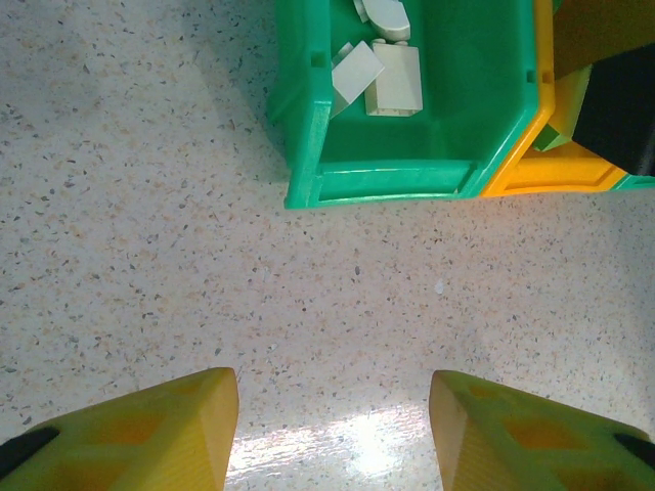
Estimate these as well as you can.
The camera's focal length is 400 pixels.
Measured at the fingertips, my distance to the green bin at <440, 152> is 20 cm.
